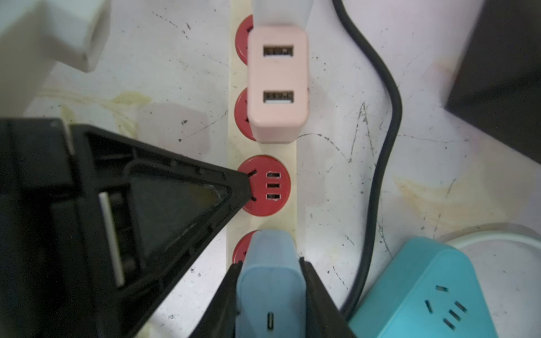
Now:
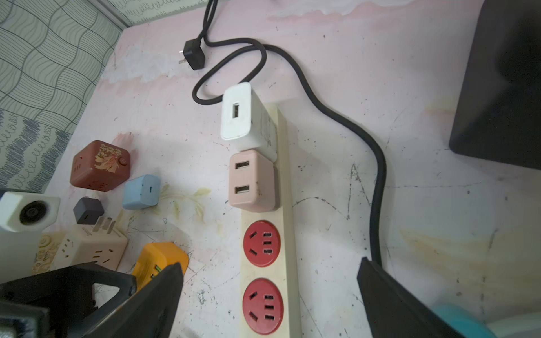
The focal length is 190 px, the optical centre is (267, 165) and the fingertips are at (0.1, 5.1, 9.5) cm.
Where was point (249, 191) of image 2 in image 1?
[293, 103]
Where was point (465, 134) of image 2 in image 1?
[472, 99]
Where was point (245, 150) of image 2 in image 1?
[282, 24]
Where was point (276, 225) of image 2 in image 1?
[285, 164]
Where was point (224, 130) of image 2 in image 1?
out of view
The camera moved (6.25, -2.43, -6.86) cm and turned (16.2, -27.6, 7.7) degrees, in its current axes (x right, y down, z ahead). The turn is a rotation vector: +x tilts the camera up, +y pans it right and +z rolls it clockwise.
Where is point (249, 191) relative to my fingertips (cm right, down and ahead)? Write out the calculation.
Same point in image 1: (293, 103)
Lens distortion: small
With the camera's turn undone = (293, 103) rotated by (-16.2, 27.6, -7.7) degrees = (390, 143)
Parallax in x = 390 - 249 = 141 px
Pixels from centre = 390 - 267 = 123 px
Depth = (focal length * move right - pixels from centre * move ahead) / parallax = (190 * 6.25 - 123 * (-6.86)) / 141 = (1187.5 - (-843.78)) / 141 = 2031.28 / 141 = 14.4 cm
Right of the camera = (x - centre x) * depth / focal length = (249 - 267) * 14.4 / 190 = -1.4 cm
Down from the camera = (y - centre y) * depth / focal length = (191 - 165) * 14.4 / 190 = 2.0 cm
Offset = (right, down, depth) - fingertips = (-1.4, 2.0, 14.4) - (0.1, 5.1, 9.5) = (-1.5, -3.1, 4.9) cm
Between the fingers? no
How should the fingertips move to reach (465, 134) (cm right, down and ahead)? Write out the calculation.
Same point in image 1: (472, 99)
Lens distortion: small
With the camera's turn undone = (472, 99) rotated by (-16.2, 27.6, -7.7) degrees = (821, 45)
Parallax in x = 821 - 465 = 356 px
Pixels from centre = 821 - 267 = 554 px
Depth = (focal length * move right - pixels from centre * move ahead) / parallax = (190 * 6.25 - 554 * (-6.86)) / 356 = (1187.5 - (-3800.44)) / 356 = 4987.94 / 356 = 14.0 cm
Right of the camera ≈ 14.7 cm
Down from the camera ≈ -2.1 cm
Offset = (right, down, depth) - fingertips = (14.7, -2.1, 14.0) - (0.1, 5.1, 9.5) = (14.6, -7.2, 4.5) cm
Between the fingers? no
